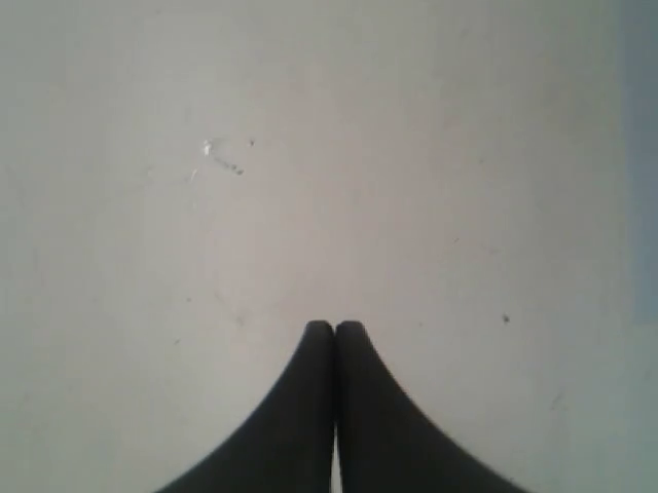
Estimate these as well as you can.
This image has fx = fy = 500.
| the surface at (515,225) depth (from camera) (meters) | 0.237 |
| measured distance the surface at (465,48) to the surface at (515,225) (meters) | 0.083 |
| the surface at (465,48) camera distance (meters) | 0.218 |
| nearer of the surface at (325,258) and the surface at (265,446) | surface at (265,446) |
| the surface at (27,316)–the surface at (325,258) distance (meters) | 0.157 |
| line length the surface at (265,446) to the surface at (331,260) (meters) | 0.176 |
